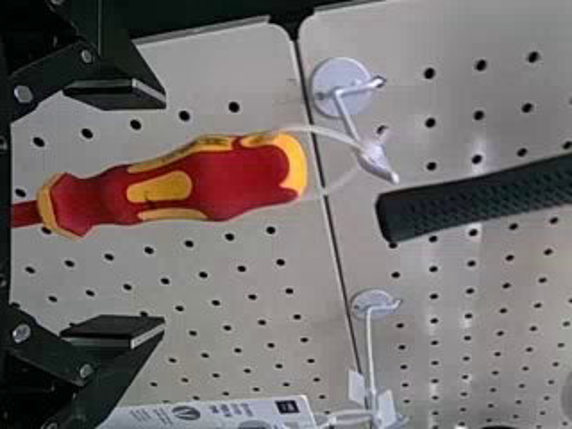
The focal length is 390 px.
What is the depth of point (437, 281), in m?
0.303
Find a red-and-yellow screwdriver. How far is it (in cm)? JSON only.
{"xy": [217, 186], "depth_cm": 13.7}
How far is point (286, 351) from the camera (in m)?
0.338
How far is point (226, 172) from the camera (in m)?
0.137
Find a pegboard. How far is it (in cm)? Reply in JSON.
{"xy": [456, 295], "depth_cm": 31.2}
